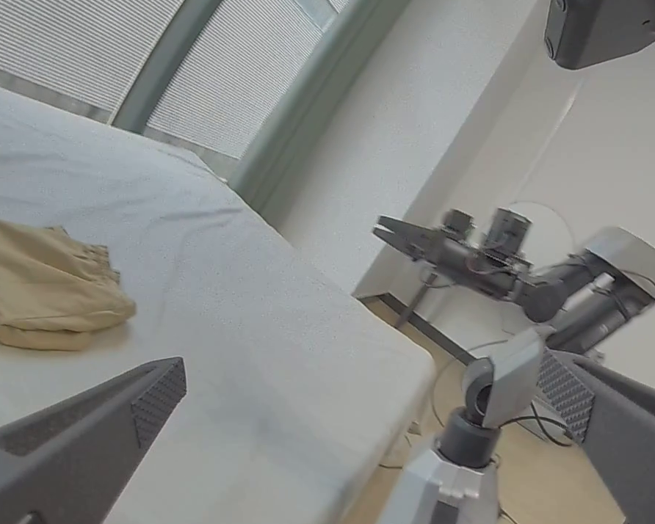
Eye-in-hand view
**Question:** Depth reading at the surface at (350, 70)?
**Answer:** About 2.14 meters

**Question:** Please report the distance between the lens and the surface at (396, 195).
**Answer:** About 2.19 meters

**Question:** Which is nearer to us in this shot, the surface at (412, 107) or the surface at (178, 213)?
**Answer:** The surface at (178, 213)

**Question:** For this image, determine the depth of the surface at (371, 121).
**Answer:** About 2.21 meters

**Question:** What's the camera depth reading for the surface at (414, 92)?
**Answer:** About 2.09 meters

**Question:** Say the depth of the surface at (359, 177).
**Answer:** About 2.27 meters

